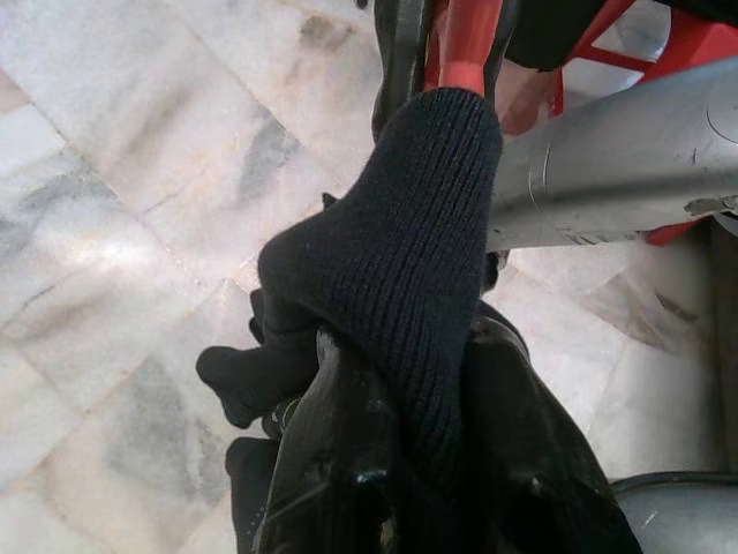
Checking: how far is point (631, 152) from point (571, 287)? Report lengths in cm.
73.1 centimeters
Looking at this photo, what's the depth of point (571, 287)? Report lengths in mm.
953 millimeters
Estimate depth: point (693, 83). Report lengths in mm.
257 millimeters
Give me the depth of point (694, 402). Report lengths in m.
0.929 meters
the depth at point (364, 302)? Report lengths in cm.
6.6 centimeters
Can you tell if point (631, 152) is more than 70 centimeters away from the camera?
no
